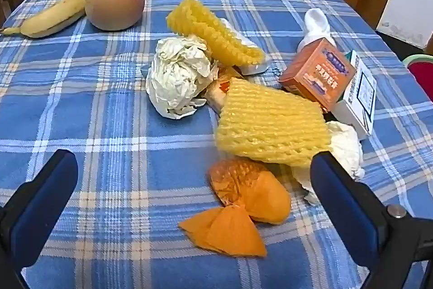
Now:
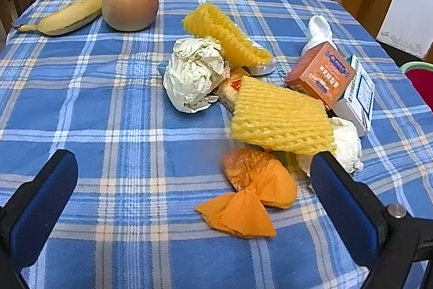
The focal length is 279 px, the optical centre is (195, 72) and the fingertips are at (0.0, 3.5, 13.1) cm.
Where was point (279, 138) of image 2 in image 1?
[269, 149]
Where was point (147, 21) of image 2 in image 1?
[132, 20]
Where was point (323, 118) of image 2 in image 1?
[320, 124]
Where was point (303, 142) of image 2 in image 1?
[297, 153]
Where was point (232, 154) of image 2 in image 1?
[220, 165]
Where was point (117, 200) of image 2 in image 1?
[97, 216]
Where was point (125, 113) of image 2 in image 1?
[106, 120]
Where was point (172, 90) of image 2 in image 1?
[154, 95]
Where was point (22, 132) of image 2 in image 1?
[3, 141]
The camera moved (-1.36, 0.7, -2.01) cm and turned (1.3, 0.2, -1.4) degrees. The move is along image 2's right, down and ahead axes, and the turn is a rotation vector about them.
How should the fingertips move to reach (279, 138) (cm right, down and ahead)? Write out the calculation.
In image 1: (269, 149)
Lens distortion: small
With the camera's turn undone = (269, 149) rotated by (-1.3, -0.2, 1.4) degrees = (266, 158)
Disparity in y = 158 − 138 = 20 px
Pixels from centre = 158 − 72 = 86 px
Depth = (focal length × move down − pixels from centre × move ahead) ÷ disparity = (279 × 0.7 − 86 × (-2.01)) ÷ 20 = (195.3 − (-172.86)) ÷ 20 = 368.16 ÷ 20 = 18.4 cm
Right of the camera ≈ 5.8 cm
Down from the camera ≈ 4.6 cm
From the fingertips = (right, down, depth) − fingertips = (5.8, 4.6, 18.4) − (0.0, 3.5, 13.1) = (5.8, 1.1, 5.3) cm
Would the fingertips close on that exact spot? no
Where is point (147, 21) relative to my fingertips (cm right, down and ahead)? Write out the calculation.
In image 1: (132, 20)
Lens distortion: small
With the camera's turn undone = (132, 20) rotated by (-1.3, -0.2, 1.4) degrees = (132, 25)
Disparity in x = 132 − 147 = -15 px
Pixels from centre = 132 − 195 = -63 px
Depth = (focal length × move right − pixels from centre × move ahead) ÷ disparity = (279 × (-1.36) − (-63) × (-2.01)) ÷ (-15) = (-379.44 − 126.63) ÷ (-15) = -506.07 ÷ (-15) = 33.7 cm
Right of the camera ≈ -6.0 cm
Down from the camera ≈ -6.2 cm
From the fingertips = (right, down, depth) − fingertips = (-6.0, -6.2, 33.7) − (0.0, 3.5, 13.1) = (-6.0, -9.7, 20.6) cm
Would the fingertips close on that exact spot? no
